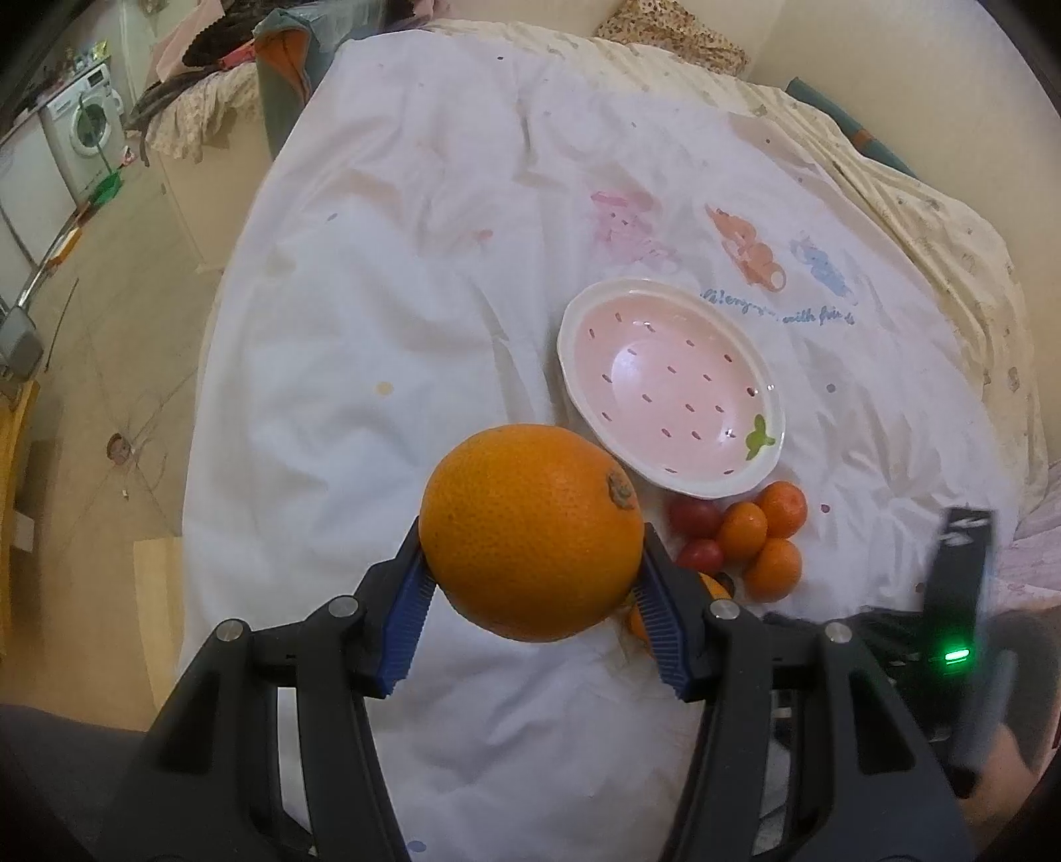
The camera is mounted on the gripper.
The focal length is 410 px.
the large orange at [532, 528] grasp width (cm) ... 5.3
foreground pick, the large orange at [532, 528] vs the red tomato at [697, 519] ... large orange
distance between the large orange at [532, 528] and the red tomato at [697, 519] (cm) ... 19.9
